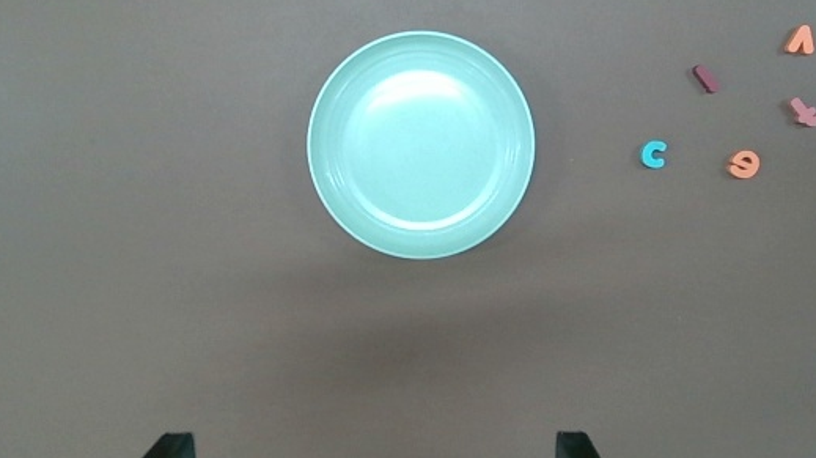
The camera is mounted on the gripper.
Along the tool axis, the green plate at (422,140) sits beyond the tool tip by 39.4 cm.
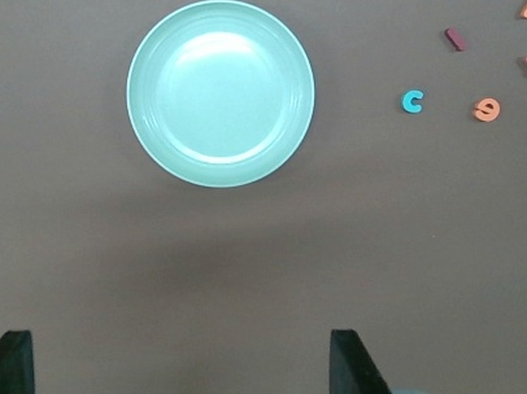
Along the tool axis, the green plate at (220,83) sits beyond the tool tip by 39.4 cm.
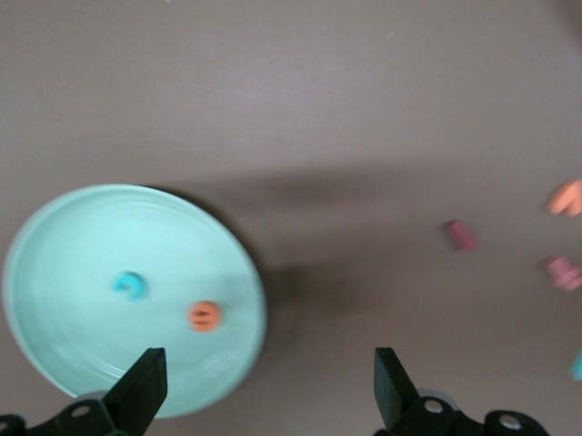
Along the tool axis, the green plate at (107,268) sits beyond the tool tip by 12.2 cm.
